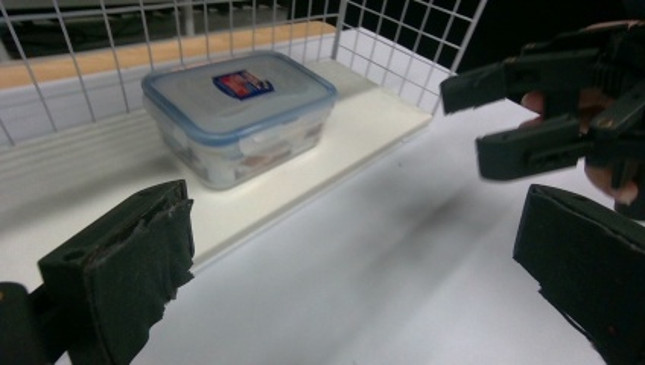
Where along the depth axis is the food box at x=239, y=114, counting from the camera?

I'd estimate 21.3 cm.

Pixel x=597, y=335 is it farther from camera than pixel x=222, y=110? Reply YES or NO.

NO

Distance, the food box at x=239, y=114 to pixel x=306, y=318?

13.2 cm

